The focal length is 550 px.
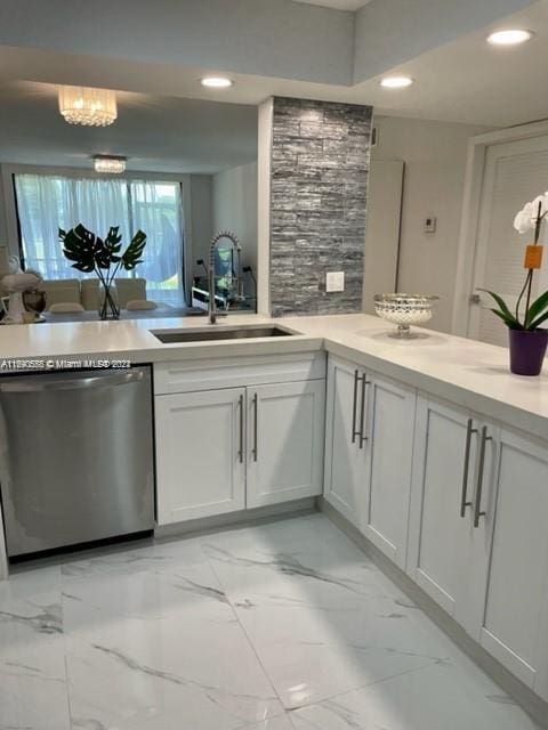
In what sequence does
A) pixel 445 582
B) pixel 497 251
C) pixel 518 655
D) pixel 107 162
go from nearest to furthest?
pixel 518 655 → pixel 445 582 → pixel 497 251 → pixel 107 162

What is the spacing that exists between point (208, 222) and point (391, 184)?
5.62 metres

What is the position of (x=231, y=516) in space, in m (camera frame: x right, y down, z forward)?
(-0.19, 0.69, 2.48)

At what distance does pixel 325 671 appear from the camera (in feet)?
5.40

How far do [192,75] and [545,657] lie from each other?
2.39 metres

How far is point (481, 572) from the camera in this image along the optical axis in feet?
5.14

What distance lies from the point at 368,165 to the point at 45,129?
395 cm

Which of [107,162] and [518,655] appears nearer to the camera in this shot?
[518,655]

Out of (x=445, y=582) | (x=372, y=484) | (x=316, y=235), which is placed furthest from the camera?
(x=316, y=235)

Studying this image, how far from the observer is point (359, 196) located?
2918mm

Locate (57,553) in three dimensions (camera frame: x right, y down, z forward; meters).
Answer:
(-0.88, 0.77, 2.22)

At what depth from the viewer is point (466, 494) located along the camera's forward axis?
159 cm

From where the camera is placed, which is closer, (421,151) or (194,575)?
(194,575)

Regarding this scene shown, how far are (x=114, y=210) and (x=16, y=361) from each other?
7.27 m

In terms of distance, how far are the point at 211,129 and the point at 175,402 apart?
151 inches

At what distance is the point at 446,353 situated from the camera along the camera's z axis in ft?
6.70

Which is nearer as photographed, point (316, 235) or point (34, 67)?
point (34, 67)

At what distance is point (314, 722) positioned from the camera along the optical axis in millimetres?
1463

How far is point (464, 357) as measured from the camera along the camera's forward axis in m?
1.97

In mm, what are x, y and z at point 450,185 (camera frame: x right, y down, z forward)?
(1218, -1242, 3770)

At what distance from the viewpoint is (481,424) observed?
153cm

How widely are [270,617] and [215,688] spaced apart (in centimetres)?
35

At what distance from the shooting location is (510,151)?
132 inches
